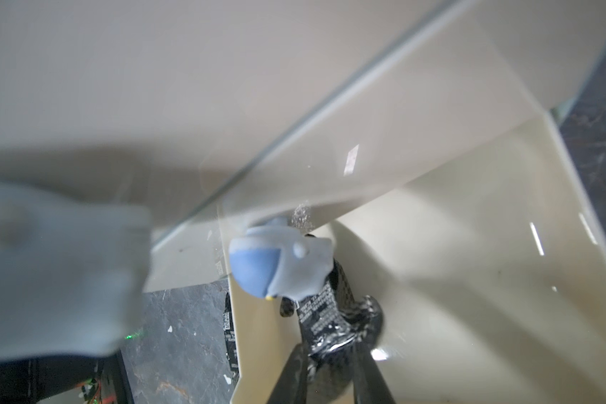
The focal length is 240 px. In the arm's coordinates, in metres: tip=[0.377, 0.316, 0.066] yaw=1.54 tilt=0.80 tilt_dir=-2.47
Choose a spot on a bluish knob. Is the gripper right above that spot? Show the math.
Bluish knob: at (272, 264)
Going straight down, the gripper lands at: (378, 320)
Offset right in the image ≈ 0.004 m
Offset up in the image ≈ 0.034 m
Image right, in the arm's axes = (cos(yaw), sin(yaw)) = (cos(1.54), sin(1.54)) = (0.031, 1.000)
Image up, in the arm's axes = (-sin(yaw), cos(yaw)) = (-1.000, 0.031)
Move = offset right · image right + offset up · image up = 0.004 · (0.031, 1.000) + 0.034 · (-1.000, 0.031) = (-0.034, 0.005) m
New position = tip + move = (0.377, 0.316) + (-0.034, 0.005) = (0.343, 0.321) m
Distance to move = √((-0.034)² + 0.005²) = 0.034 m
Lined up (within 0.02 m)? 0.034 ≥ 0.02, so no
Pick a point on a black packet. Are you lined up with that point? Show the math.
Black packet: at (324, 317)
Going straight down, the gripper lands at: (378, 320)
Offset right in the image ≈ -0.028 m
Offset up in the image ≈ 0.000 m
Image right, in the arm's axes = (cos(yaw), sin(yaw)) = (cos(1.54), sin(1.54)) = (0.031, 1.000)
Image up, in the arm's axes = (-sin(yaw), cos(yaw)) = (-1.000, 0.031)
Move = offset right · image right + offset up · image up = -0.028 · (0.031, 1.000) + 0.000 · (-1.000, 0.031) = (-0.001, -0.028) m
New position = tip + move = (0.377, 0.316) + (-0.001, -0.028) = (0.376, 0.288) m
Distance to move = √((-0.001)² + (-0.028)²) = 0.028 m
Lined up (within 0.02 m)? 0.028 ≥ 0.02, so no
